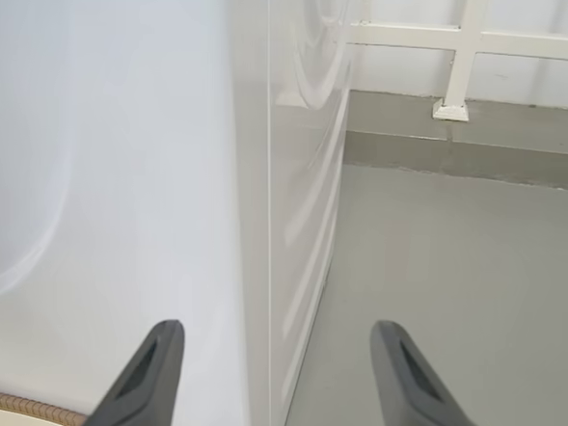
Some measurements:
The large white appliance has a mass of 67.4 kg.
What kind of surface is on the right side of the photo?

A smooth grey floor

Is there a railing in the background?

Yes, there is a railing at the top right.

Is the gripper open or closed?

Open

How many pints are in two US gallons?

16 pints

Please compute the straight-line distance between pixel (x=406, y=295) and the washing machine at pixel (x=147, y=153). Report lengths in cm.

56.3 cm

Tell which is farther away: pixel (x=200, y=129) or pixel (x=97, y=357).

pixel (x=97, y=357)

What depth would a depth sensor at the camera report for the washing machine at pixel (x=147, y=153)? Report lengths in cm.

21.7 cm

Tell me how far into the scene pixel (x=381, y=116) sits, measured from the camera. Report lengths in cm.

109.5 cm

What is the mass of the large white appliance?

The large white appliance has a mass of 67.4 kg.

